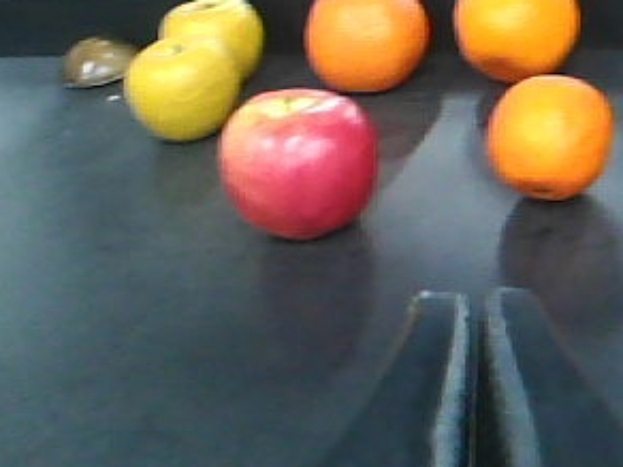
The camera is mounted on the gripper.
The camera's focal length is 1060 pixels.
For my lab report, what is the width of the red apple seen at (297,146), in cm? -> 9.4 cm
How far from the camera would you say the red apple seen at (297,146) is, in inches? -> 24.3 in
